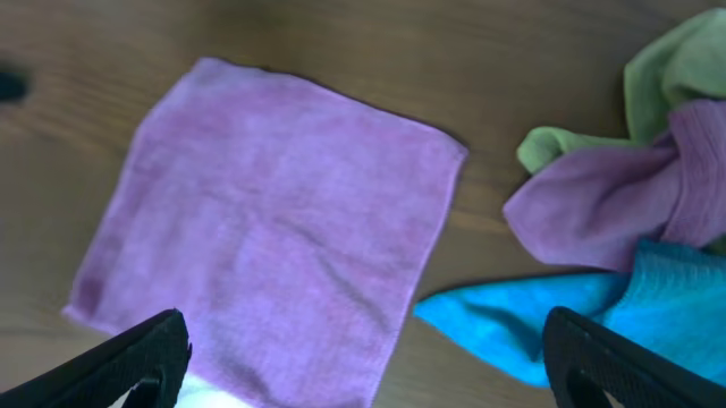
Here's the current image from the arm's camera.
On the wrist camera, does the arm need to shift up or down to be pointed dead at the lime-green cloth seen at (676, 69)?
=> up
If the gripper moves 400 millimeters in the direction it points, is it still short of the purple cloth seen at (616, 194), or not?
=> no
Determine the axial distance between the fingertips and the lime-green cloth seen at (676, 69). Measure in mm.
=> 257 millimeters
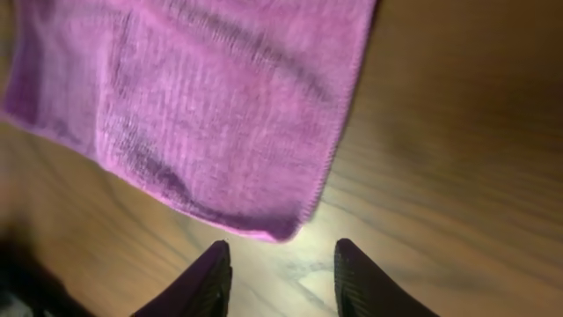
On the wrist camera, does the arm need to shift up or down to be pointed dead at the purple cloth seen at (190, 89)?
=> up
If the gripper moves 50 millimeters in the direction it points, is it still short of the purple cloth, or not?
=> yes
